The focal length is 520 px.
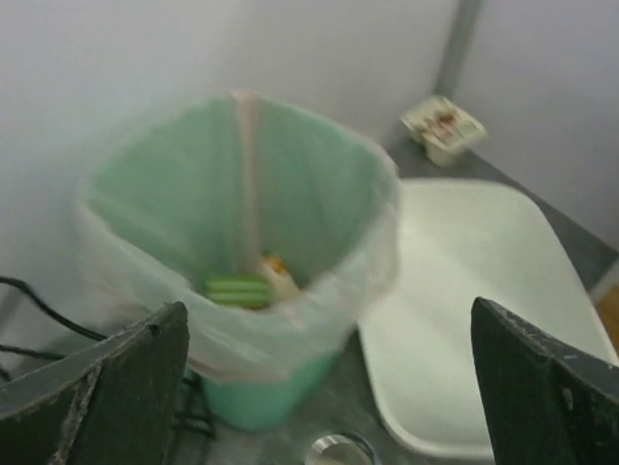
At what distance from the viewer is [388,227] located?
1.292ft

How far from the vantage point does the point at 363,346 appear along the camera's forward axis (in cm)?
52.9

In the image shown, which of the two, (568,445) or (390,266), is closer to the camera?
(568,445)

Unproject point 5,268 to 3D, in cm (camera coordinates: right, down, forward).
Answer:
(-30.8, 3.7, 53.8)

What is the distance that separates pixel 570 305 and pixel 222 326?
0.46 m

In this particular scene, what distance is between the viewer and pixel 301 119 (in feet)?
1.57

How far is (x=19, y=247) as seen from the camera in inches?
20.99

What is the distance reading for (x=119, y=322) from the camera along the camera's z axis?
376 mm

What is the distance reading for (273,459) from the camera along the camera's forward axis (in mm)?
525

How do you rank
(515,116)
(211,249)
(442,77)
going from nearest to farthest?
1. (211,249)
2. (515,116)
3. (442,77)

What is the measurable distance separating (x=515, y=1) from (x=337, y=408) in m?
0.62

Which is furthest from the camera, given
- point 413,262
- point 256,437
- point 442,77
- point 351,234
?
point 442,77

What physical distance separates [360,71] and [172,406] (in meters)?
0.67

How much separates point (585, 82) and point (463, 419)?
1.611ft

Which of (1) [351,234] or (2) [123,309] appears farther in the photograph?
(1) [351,234]

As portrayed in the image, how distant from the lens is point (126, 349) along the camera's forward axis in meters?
0.11

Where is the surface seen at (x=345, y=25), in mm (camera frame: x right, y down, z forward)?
(46, -261, 658)

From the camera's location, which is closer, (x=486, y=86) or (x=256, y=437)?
(x=256, y=437)

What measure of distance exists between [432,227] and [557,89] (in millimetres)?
278

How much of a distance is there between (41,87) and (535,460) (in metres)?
0.47

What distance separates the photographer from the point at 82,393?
0.09 m

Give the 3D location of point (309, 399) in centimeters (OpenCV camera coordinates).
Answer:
(0.0, 18.5, 56.9)

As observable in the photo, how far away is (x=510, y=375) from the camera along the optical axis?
0.11m
